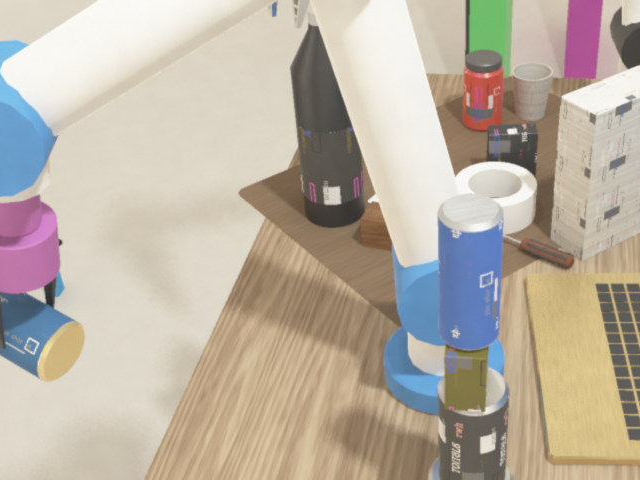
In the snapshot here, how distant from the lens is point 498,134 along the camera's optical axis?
142.0cm

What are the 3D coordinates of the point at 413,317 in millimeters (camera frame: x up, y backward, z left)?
(-81, -1029, -97)

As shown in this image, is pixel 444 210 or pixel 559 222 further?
pixel 559 222

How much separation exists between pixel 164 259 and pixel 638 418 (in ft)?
6.685

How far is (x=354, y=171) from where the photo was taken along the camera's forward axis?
4.497 feet

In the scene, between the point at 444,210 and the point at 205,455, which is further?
the point at 205,455

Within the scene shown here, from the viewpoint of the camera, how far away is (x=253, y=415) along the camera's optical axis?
1.123 metres

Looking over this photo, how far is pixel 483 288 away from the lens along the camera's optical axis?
0.813m

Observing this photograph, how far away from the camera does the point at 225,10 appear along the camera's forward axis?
845 millimetres

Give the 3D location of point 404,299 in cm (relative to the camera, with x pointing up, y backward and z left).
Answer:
(-6.1, -101.5, -8.7)

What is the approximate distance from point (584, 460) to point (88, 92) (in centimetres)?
61.6

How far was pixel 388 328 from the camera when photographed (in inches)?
48.25

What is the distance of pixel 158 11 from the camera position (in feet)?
2.764

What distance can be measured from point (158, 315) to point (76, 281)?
0.316 m

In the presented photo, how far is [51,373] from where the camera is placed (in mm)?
1095

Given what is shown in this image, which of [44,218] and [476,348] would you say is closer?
[476,348]

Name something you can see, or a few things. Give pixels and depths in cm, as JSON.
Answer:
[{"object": "box", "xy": [513, 145], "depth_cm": 142.9}, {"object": "can", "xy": [31, 335], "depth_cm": 107.6}]

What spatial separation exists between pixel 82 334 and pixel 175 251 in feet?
6.046
